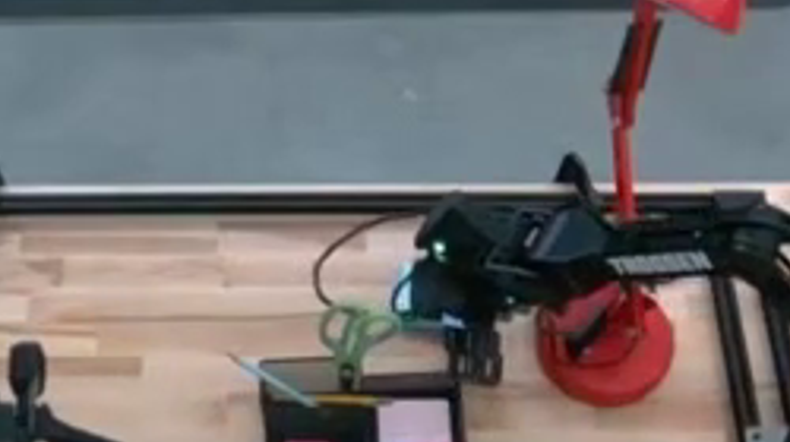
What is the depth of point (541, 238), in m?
0.879
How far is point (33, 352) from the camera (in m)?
0.905
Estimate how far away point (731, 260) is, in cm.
73.6
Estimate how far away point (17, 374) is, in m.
0.900
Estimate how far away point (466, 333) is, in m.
1.053
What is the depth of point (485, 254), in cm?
92.6
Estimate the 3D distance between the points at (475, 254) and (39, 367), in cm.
40.9
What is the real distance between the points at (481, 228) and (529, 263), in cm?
6.6
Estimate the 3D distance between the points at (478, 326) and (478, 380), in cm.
5.6
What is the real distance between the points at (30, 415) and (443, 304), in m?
0.411
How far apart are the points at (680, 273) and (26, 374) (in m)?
0.560
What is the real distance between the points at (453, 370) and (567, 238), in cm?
21.7
